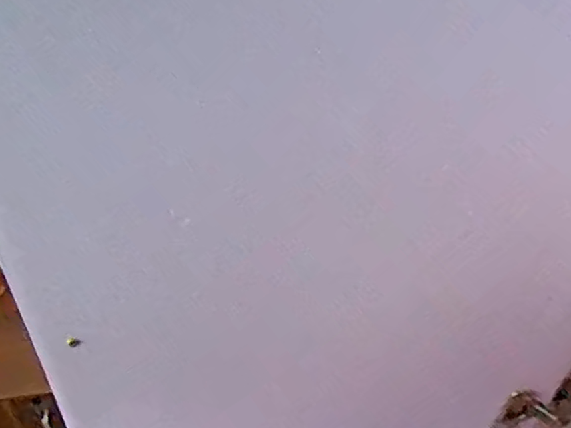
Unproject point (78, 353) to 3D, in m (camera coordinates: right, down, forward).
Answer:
(-0.203, 0.136, 0.511)

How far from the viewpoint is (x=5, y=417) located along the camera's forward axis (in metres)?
0.915

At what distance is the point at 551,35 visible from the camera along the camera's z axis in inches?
10.61

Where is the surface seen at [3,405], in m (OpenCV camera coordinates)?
(-0.486, 0.330, 0.893)

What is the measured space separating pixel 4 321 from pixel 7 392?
147 millimetres

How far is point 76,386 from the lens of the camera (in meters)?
0.511

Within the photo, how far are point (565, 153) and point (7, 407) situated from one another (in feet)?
3.102

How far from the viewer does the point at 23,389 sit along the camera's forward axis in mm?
893

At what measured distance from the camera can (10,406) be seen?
0.900 meters

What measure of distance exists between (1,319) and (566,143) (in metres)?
0.994

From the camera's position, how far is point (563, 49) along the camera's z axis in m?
0.274

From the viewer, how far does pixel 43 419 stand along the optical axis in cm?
94.2

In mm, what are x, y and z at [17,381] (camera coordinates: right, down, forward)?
(-465, 290, 897)

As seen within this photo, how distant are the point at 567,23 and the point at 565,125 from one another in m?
0.058

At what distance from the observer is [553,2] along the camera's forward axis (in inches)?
10.20

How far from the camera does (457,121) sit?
11.88 inches
